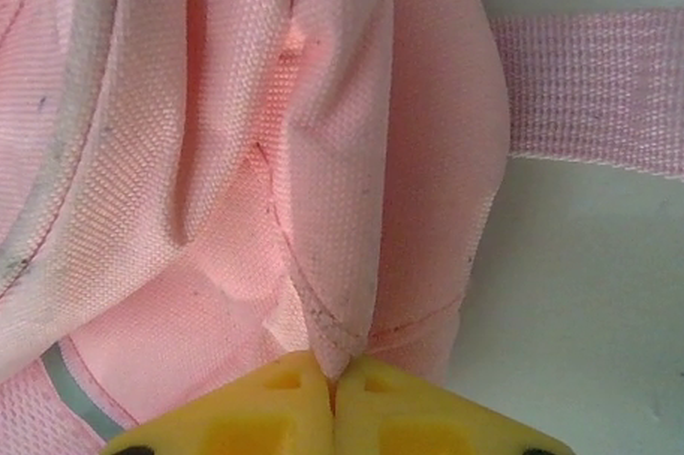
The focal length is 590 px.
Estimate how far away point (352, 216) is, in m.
0.086
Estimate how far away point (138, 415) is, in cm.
12.2
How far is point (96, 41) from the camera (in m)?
0.082
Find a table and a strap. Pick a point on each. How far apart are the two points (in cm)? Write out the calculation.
Table: at (633, 307), depth ≈ 9.8 cm
Strap: at (645, 99), depth ≈ 9.4 cm
Difference across the image ≈ 3.4 cm
Depth difference = 9.8 - 9.4 = 0.4 cm
Distance = √(difference across the image² + depth difference²) = √(3.4² + 0.4²) = 3.4 cm
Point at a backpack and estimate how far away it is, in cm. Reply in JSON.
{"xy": [154, 115], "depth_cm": 8.8}
